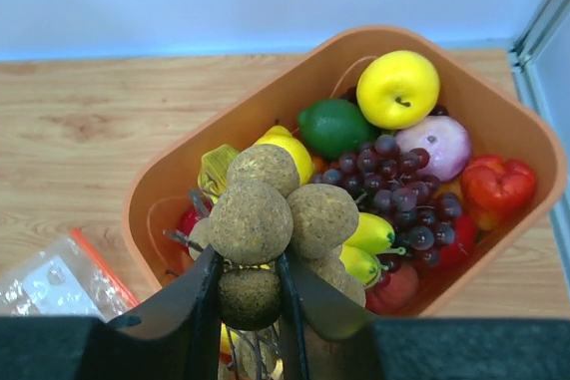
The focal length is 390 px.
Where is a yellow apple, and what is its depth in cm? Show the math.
Position in the image: (398, 86)
Endpoints: (379, 58), (418, 122)
Apparent size = sqrt((418 - 379)^2 + (122 - 58)^2) = 75 px
True size: about 7.4 cm
Distance = focal length * true size / apparent size = 390 * 7.4 / 75 = 38.5 cm
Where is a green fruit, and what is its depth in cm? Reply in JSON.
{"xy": [333, 126], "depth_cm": 41.0}
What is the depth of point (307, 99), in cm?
47.9
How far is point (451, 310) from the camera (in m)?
0.46
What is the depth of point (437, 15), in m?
0.60
